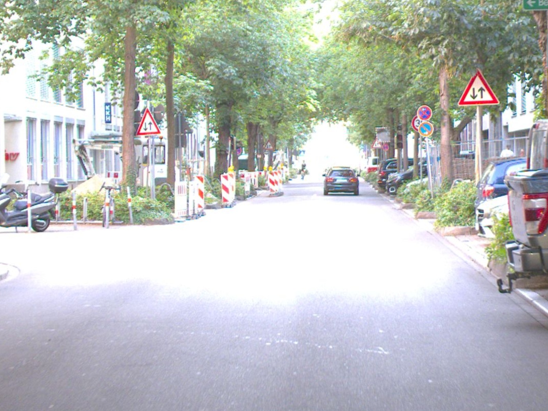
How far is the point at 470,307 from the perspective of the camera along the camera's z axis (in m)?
18.3

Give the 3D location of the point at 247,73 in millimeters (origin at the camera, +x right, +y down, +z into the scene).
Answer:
(-1054, -5263, 70793)

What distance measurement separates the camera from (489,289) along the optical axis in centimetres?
2067

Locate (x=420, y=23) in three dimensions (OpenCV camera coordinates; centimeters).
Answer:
(297, -368, 3556)

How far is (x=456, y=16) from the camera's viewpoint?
33704mm

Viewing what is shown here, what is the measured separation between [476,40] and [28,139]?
30351 mm

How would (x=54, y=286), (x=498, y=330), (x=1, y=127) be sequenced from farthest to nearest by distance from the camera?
(x=1, y=127)
(x=54, y=286)
(x=498, y=330)

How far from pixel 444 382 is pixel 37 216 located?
1187 inches

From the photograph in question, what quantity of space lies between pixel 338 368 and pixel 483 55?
73.5 ft

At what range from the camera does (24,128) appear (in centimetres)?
6450

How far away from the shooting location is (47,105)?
6566cm

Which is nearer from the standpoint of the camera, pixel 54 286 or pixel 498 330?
pixel 498 330

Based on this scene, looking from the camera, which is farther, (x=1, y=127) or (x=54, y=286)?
(x=1, y=127)

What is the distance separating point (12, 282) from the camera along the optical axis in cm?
2299

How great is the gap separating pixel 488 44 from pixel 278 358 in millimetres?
22192

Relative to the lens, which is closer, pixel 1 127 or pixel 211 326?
pixel 211 326

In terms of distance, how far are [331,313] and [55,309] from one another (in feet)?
10.1

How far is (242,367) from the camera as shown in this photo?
13.1 meters

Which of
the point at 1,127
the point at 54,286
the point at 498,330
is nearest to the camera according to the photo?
the point at 498,330

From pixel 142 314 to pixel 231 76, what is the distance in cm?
5565

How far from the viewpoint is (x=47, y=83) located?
66229 mm

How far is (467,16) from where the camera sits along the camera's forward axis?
3377 centimetres

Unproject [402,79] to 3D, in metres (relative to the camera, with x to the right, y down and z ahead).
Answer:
(5.01, -4.88, 68.37)
